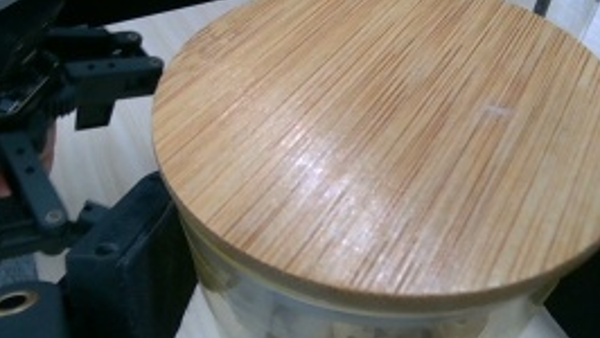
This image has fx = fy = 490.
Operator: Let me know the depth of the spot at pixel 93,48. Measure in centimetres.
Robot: Roughly 26.6 cm
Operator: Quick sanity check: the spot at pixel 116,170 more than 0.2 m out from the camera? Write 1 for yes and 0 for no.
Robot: 1
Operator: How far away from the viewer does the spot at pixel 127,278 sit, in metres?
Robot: Roughly 0.066 m
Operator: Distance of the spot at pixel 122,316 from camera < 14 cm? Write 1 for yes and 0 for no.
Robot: 1
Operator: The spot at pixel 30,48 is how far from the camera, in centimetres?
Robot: Roughly 21.8 cm
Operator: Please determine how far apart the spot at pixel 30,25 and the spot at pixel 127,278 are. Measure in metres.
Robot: Roughly 0.182 m
